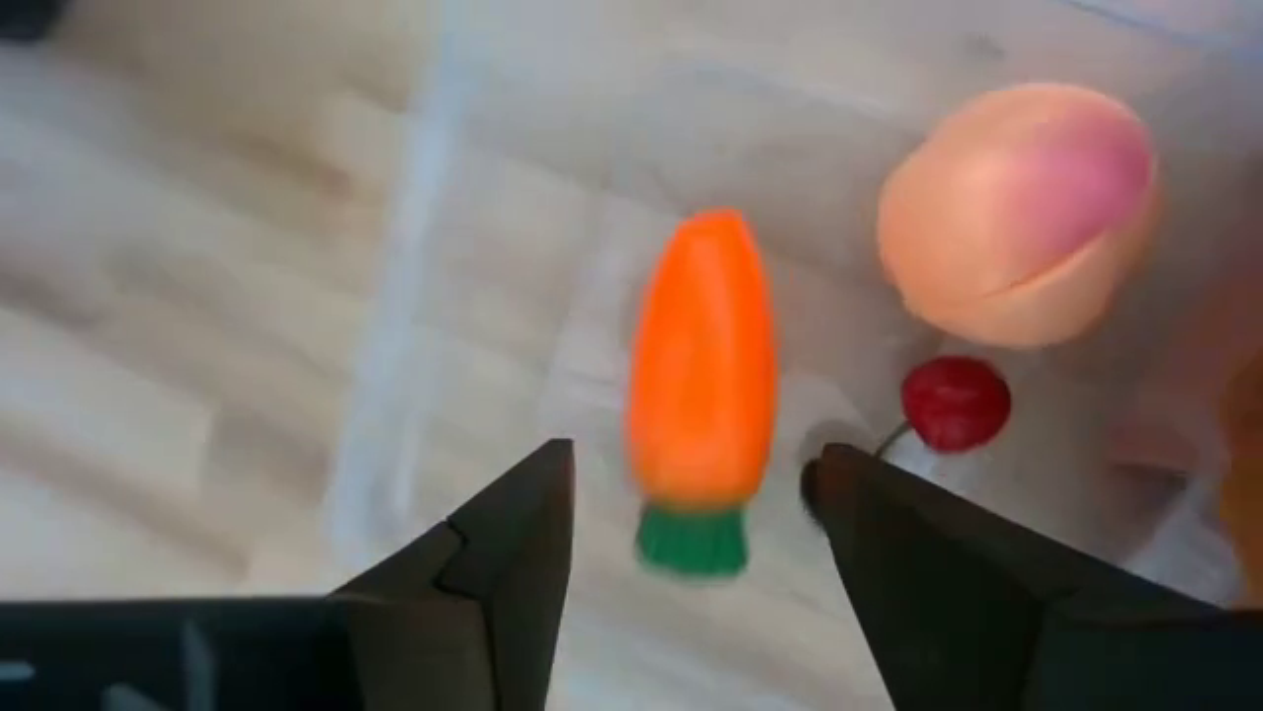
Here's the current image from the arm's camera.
Question: Please report the distance between the lens and the peach-pink fruit. Tell me briefly.
Answer: The estimated depth of the peach-pink fruit from the camera is 12.7 cm.

Question: Find the true width of the peach-pink fruit. Tell me briefly.
Answer: The breadth of the peach-pink fruit is about 5.1 cm.

